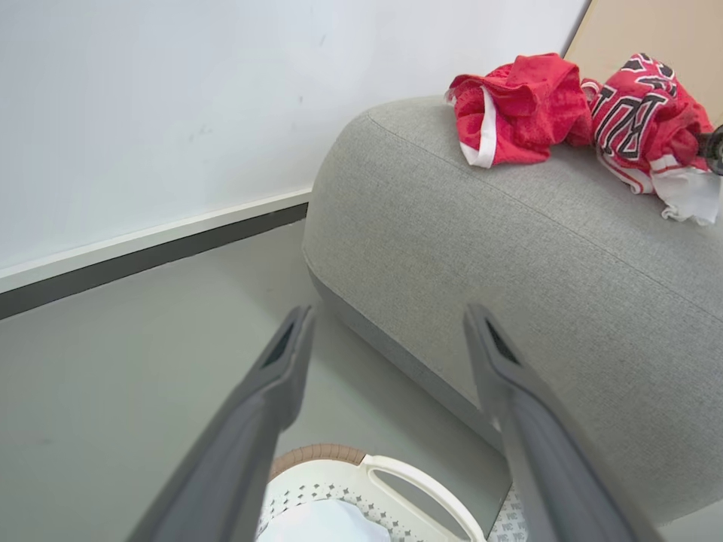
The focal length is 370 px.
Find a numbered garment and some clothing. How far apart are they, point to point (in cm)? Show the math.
Numbered garment: pixel (640, 120), depth ≈ 32.4 cm
Clothing: pixel (523, 105), depth ≈ 33.7 cm
Gap across the image ≈ 10.5 cm
Depth gap = 33.7 - 32.4 = 1.3 cm
Total distance = √(gap across the image² + depth gap²) = √(10.5² + 1.3²) = 10.6 cm
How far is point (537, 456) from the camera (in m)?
0.065
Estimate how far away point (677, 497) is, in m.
0.325
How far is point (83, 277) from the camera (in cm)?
49.4
